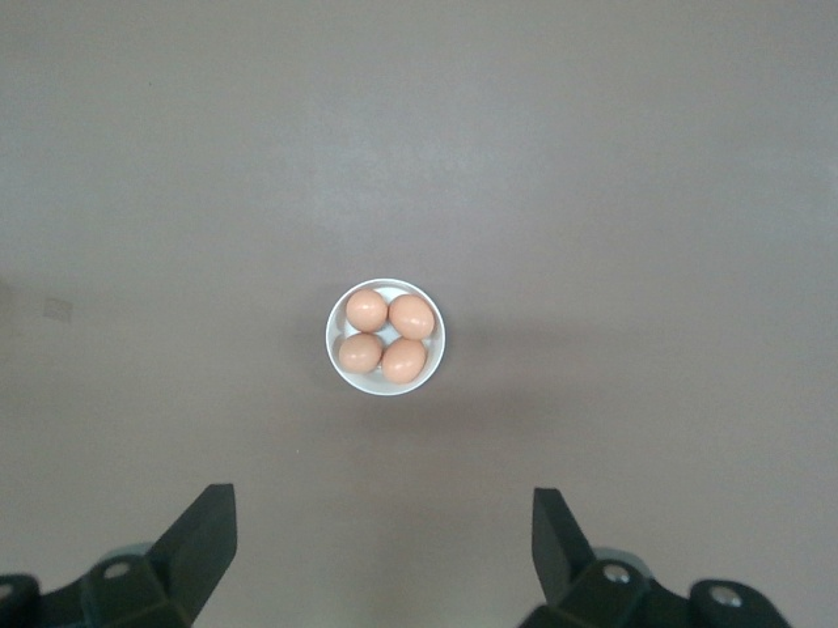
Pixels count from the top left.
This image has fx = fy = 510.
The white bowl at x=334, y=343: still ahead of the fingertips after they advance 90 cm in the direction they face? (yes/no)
no

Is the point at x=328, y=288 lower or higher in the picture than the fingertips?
higher

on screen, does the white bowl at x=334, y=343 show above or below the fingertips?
above

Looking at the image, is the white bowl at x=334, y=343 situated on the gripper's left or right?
left

